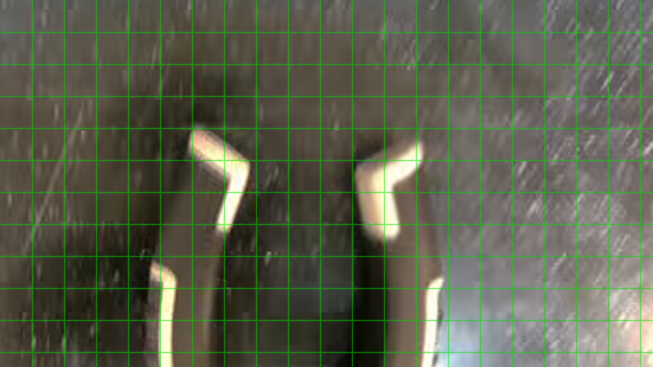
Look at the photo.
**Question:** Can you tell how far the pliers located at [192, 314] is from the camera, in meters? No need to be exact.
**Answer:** 0.11 m

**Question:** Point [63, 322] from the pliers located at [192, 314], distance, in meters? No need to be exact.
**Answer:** 0.03 m

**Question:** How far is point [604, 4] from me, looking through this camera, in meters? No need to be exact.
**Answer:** 0.14 m

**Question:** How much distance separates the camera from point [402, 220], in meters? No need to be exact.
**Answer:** 0.12 m

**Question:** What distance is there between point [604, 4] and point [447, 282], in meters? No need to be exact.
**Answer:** 0.07 m

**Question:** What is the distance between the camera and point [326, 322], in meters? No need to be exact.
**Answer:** 0.13 m

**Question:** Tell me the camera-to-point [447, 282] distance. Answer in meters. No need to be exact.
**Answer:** 0.14 m

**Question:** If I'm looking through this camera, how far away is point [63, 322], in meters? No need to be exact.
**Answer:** 0.12 m

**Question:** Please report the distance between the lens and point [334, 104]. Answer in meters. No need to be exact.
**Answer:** 0.13 m

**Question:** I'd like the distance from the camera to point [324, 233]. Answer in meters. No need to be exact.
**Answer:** 0.13 m

